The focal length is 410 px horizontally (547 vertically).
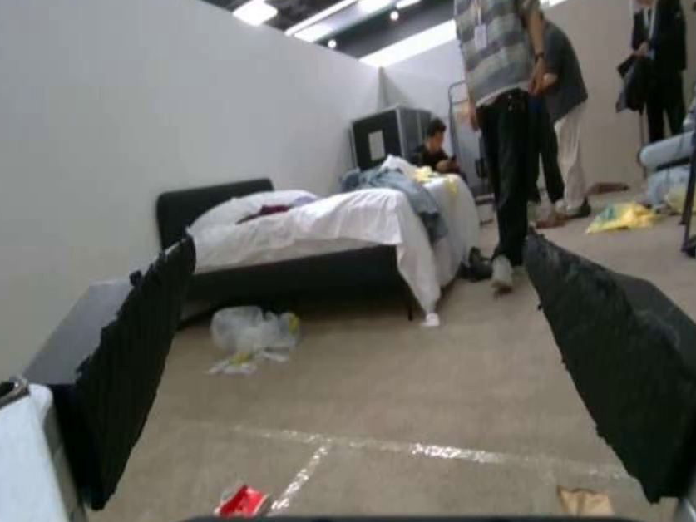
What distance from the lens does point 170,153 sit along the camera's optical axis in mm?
3169

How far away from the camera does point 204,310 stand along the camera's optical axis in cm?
322.1

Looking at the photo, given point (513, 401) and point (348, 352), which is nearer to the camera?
point (513, 401)

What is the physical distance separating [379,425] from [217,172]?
277.0 centimetres

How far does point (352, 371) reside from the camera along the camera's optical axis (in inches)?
69.16

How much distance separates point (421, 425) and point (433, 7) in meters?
6.876

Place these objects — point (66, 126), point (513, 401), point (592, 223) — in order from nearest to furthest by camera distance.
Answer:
point (513, 401) < point (66, 126) < point (592, 223)

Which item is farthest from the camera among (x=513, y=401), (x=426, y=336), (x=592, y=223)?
(x=592, y=223)

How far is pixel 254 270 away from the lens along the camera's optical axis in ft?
8.838

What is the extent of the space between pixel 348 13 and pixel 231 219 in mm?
5673

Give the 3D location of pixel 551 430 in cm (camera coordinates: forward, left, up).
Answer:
(113.3, -55.4, -34.7)

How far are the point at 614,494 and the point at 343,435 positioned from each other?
723mm

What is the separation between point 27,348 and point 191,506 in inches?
69.11

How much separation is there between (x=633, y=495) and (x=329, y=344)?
142.1cm

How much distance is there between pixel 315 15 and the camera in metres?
7.870

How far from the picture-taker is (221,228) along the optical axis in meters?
2.924

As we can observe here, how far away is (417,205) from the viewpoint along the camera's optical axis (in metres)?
2.297

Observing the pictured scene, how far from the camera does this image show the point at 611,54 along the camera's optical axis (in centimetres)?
472.1

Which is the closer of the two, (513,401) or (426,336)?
(513,401)

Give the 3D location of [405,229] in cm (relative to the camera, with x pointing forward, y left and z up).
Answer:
(214.5, -29.6, 12.4)

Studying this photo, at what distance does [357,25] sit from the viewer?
7.616 metres

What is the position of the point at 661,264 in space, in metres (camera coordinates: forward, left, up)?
(2.132, -1.596, -0.014)

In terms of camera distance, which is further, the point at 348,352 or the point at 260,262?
the point at 260,262
